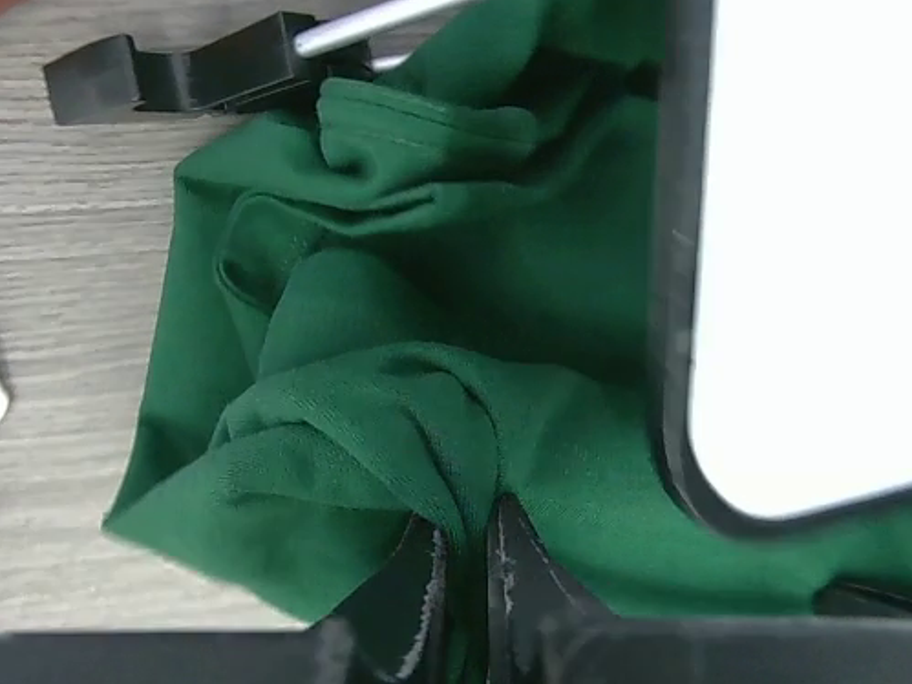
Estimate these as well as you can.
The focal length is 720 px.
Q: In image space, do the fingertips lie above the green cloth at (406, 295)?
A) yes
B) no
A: B
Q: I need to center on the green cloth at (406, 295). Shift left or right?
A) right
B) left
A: B
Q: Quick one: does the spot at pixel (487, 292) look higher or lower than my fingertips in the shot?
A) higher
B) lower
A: A
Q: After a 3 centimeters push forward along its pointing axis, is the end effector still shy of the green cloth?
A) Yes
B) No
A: A
